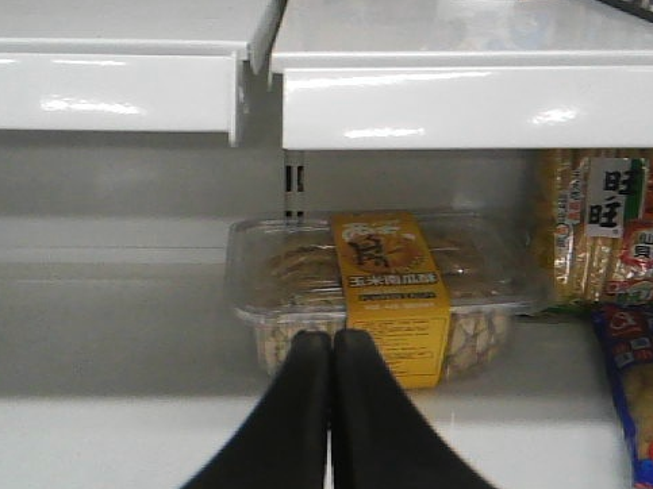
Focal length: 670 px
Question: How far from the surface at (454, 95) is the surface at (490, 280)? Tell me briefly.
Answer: 28.8 cm or so.

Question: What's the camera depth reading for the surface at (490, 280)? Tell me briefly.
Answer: Depth: 49.7 cm.

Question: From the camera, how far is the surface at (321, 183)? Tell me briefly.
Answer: 64.9 cm.

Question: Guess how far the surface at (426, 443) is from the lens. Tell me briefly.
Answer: Estimated at 8.1 cm.

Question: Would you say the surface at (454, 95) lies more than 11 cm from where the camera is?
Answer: yes

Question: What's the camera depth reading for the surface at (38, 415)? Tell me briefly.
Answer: Its depth is about 49.9 cm.

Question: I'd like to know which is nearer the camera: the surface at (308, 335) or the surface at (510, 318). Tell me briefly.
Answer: Should be the surface at (308, 335).

